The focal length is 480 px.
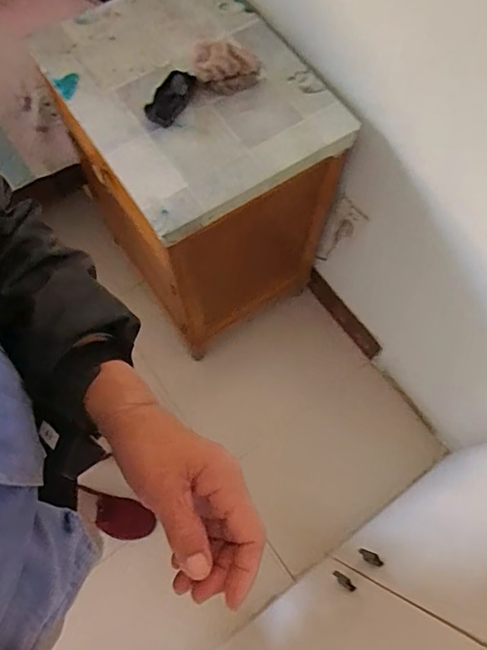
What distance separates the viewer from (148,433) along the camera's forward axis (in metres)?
0.306

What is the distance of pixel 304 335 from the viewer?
1517 millimetres

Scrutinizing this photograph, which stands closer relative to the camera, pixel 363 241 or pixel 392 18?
pixel 392 18

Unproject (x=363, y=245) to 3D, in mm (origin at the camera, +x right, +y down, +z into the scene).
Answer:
(309, -205, 1231)

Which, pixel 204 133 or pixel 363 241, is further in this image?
pixel 363 241

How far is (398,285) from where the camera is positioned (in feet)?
4.080

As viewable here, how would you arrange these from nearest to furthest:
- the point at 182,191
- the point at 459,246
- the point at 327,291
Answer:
the point at 182,191
the point at 459,246
the point at 327,291

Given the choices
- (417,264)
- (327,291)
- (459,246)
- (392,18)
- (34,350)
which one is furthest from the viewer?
(327,291)

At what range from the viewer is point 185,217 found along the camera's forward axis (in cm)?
75.8

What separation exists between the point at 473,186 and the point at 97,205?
0.936m

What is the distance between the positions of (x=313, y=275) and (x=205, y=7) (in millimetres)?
718

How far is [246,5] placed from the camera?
994mm

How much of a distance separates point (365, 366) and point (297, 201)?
0.613 meters

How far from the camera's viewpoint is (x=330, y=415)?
1507 millimetres

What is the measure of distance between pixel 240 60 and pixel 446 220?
53.5 cm

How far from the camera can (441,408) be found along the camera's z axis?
1.299 meters

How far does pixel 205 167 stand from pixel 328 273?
64.8 centimetres

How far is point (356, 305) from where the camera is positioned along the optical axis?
53.64 inches

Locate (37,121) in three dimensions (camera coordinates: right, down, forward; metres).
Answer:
(-0.506, -0.500, 1.169)

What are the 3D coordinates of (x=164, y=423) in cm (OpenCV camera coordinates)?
(-5.2, 6.5, 31.5)

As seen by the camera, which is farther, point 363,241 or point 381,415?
point 381,415

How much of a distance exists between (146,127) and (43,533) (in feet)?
2.241

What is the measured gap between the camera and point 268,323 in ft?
5.119
